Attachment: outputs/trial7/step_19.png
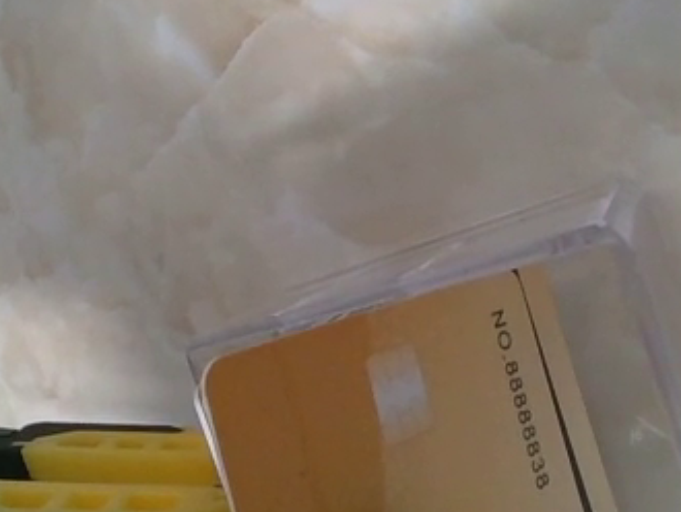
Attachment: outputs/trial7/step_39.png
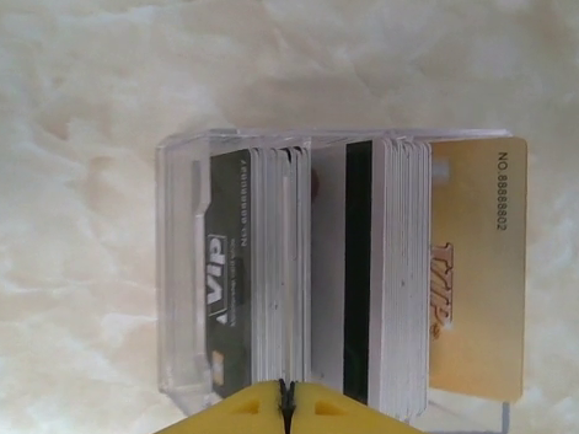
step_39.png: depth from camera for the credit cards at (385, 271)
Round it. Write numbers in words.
Fifteen centimetres.
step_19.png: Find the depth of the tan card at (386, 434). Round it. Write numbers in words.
Nine centimetres.
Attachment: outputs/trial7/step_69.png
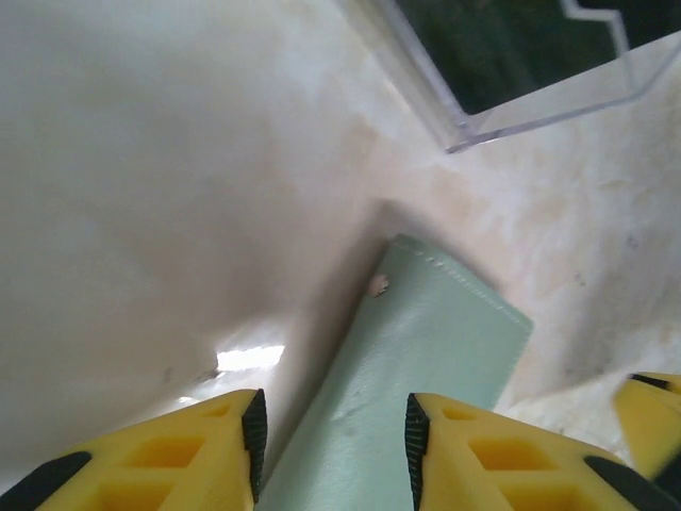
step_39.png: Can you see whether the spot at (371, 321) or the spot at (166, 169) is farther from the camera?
The spot at (166, 169).
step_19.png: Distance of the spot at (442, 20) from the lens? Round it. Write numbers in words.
Sixteen centimetres.
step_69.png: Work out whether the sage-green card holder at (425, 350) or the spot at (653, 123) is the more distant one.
The spot at (653, 123).
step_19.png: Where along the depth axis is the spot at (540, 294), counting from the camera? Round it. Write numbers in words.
Thirteen centimetres.
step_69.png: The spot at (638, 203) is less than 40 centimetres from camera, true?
Yes.
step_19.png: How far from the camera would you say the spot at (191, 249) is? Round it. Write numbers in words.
Twenty-two centimetres.
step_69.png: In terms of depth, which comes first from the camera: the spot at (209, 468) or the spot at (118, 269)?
The spot at (209, 468).
